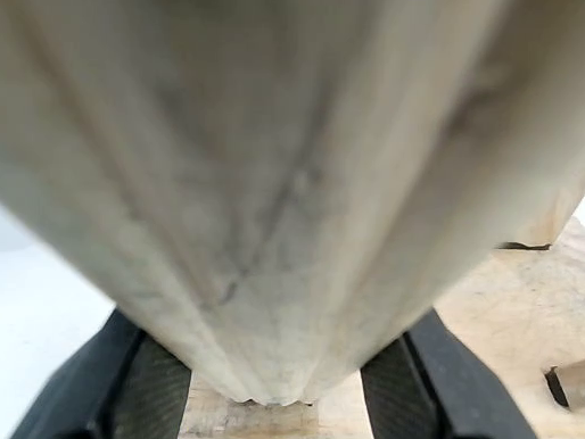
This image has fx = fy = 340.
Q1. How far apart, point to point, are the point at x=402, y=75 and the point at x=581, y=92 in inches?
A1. 0.8 inches

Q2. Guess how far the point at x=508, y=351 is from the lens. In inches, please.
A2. 5.8 inches

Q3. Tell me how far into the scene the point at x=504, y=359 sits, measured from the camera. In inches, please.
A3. 5.7 inches

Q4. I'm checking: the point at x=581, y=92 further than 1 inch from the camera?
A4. yes

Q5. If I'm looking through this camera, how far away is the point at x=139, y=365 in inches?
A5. 2.3 inches

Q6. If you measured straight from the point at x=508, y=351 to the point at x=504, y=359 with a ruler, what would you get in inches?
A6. 0.2 inches

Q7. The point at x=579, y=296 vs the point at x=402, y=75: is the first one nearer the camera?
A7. no

